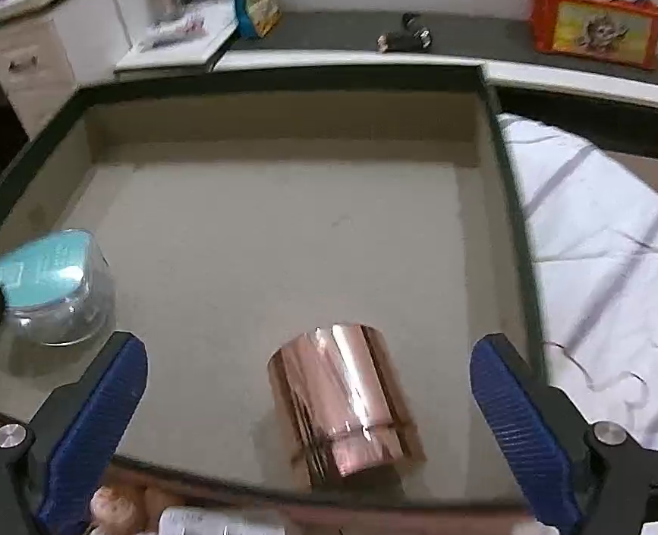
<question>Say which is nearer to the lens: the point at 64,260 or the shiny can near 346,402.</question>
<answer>The shiny can near 346,402, by the look of it.</answer>
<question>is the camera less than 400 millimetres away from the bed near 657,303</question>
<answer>yes</answer>
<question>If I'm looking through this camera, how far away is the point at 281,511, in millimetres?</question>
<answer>Around 128 millimetres.</answer>
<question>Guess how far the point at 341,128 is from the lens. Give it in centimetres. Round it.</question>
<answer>Around 29 centimetres.</answer>
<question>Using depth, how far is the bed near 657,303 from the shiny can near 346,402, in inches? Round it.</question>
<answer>Close to 7 inches.</answer>
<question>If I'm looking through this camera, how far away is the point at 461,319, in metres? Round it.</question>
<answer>Estimated at 0.21 metres.</answer>
